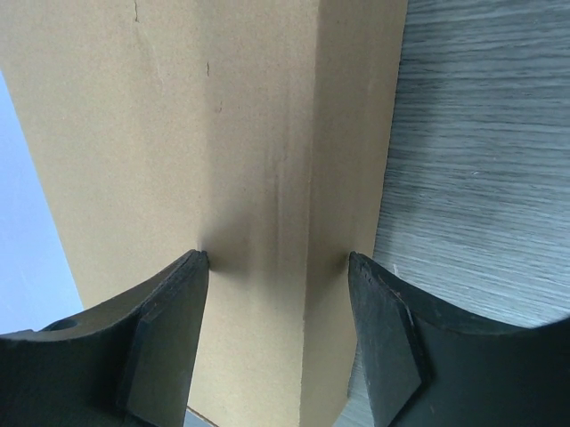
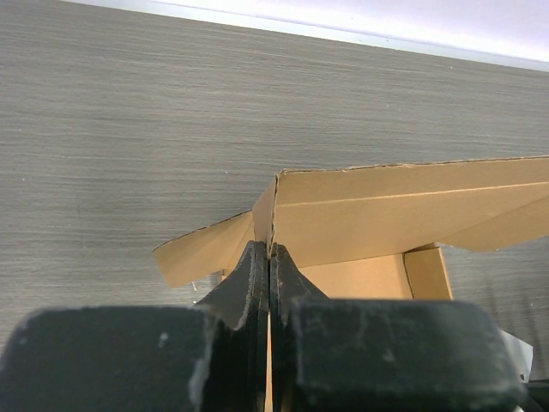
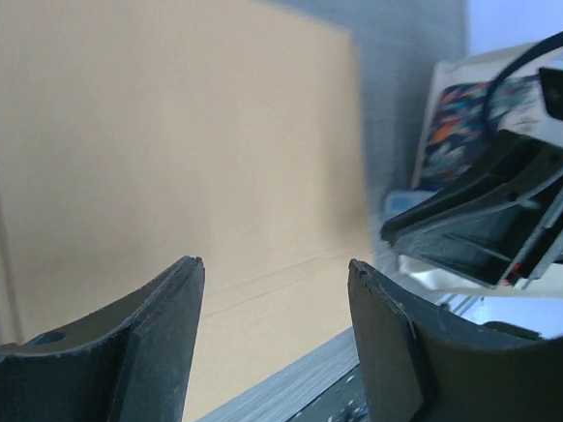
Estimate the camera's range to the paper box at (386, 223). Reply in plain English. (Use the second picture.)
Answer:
Close to 26.4 cm.
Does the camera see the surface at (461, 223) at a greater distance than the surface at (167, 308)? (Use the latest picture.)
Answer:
yep
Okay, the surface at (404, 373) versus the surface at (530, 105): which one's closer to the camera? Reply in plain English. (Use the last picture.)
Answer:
The surface at (404, 373) is the nearer one.
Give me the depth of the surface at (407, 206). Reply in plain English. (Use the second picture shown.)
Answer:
Maybe 22.5 cm.
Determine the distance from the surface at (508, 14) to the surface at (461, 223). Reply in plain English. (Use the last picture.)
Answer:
That's roughly 65.6 cm.
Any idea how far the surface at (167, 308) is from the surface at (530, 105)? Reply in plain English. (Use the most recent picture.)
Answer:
43.6 cm
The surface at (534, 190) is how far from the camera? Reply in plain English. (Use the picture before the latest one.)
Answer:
I'd estimate 24.1 cm.
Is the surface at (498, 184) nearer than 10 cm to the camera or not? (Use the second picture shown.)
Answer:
nope
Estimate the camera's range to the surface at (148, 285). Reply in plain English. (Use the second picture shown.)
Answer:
37.5 cm, roughly.
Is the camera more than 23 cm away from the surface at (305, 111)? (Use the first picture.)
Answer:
nope
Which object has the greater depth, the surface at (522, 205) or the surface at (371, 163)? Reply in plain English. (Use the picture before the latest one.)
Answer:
The surface at (371, 163) lies farther out.
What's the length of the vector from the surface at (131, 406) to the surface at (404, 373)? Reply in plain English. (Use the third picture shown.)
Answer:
About 5.8 cm apart.
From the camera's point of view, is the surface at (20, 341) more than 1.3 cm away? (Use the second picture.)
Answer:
yep
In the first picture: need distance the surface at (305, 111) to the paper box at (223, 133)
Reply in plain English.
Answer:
Best guess: 3.2 cm.
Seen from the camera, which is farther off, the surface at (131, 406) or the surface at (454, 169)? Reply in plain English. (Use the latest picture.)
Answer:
The surface at (454, 169) is deeper.
